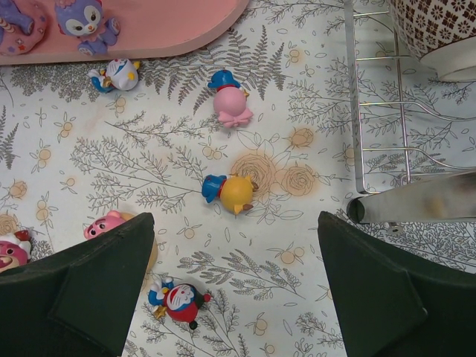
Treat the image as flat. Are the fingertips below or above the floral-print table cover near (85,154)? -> below
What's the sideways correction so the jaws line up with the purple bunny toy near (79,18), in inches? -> left by 4.9 inches
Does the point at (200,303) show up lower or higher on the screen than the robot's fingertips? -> lower
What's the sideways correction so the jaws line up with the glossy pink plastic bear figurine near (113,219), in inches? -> left by 4.1 inches
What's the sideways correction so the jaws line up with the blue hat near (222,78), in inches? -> left by 0.5 inches
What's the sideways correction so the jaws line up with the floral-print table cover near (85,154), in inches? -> left by 6.0 inches
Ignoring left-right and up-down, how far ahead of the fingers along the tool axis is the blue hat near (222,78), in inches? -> 6.1 inches
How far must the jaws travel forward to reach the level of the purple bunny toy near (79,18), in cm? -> 16.4 centimeters
